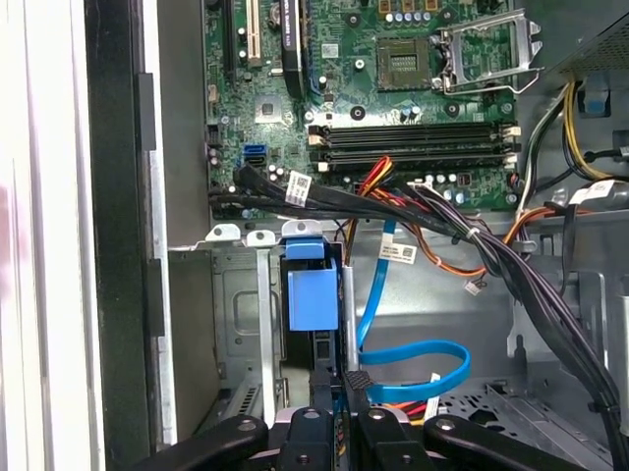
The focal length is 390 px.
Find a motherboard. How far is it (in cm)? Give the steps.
Location: (324, 87)
Endpoints: (207, 104), (514, 104)
Apparent size = 514 − 207 = 307 px
Actual size ≈ 24.2 cm
Depth = focal length × actual size ÷ apparent size = 390 × 24.2 ÷ 307 = 30.7 cm
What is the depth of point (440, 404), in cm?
29.8
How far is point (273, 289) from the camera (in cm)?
17.5
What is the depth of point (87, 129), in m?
0.153
